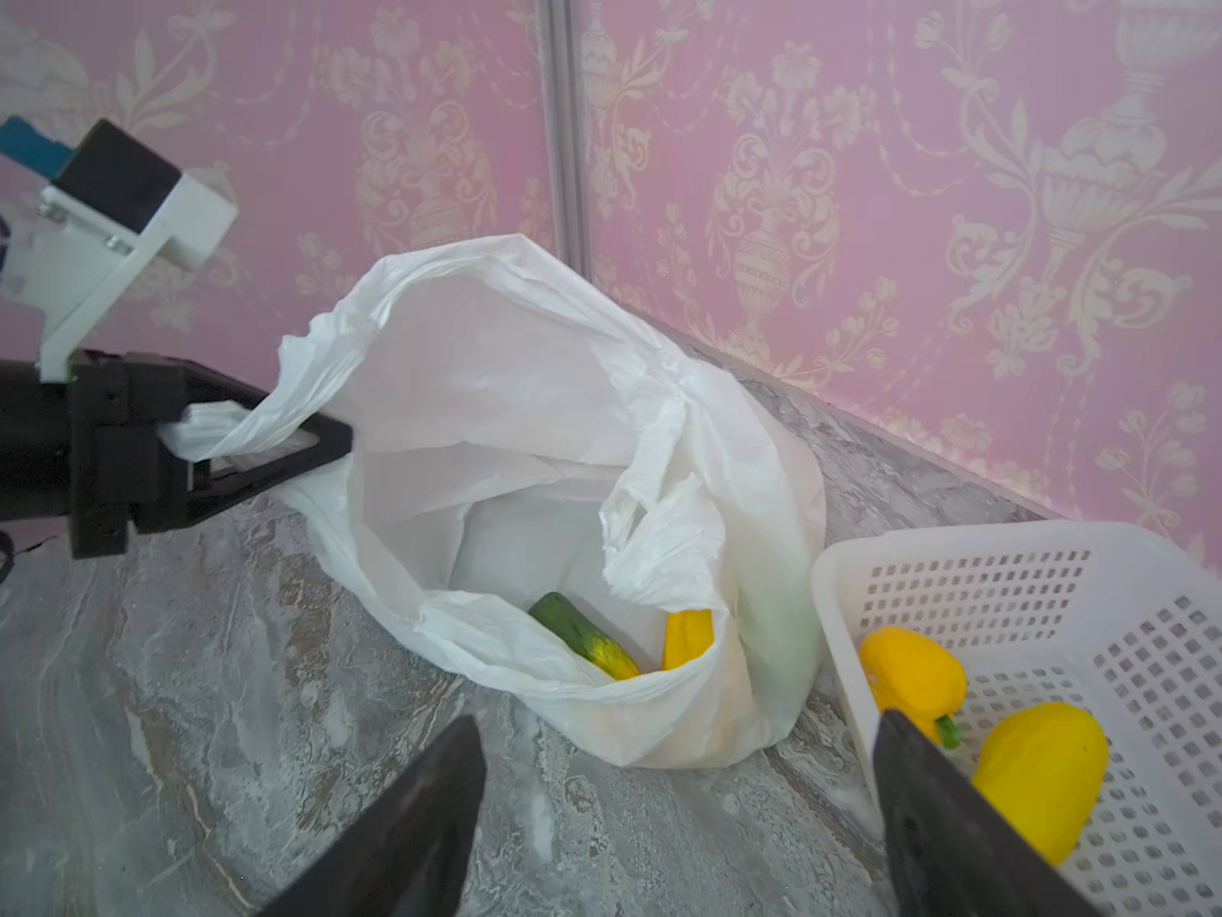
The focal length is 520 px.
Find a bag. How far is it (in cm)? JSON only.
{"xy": [561, 456], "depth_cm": 41.0}
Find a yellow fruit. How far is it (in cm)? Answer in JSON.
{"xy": [1045, 753], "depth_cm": 29.4}
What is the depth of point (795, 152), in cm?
54.3
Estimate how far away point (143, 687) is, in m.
0.347
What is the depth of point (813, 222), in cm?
56.3
